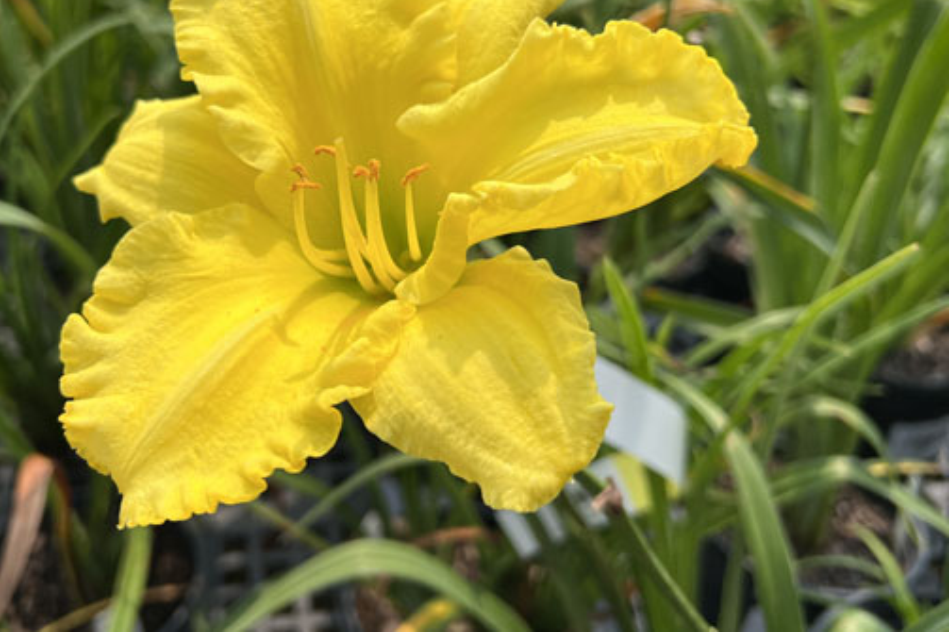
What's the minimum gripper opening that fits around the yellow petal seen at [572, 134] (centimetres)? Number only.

3.6

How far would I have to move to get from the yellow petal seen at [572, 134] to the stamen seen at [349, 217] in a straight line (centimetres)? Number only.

4.4

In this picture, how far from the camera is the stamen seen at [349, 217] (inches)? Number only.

9.1

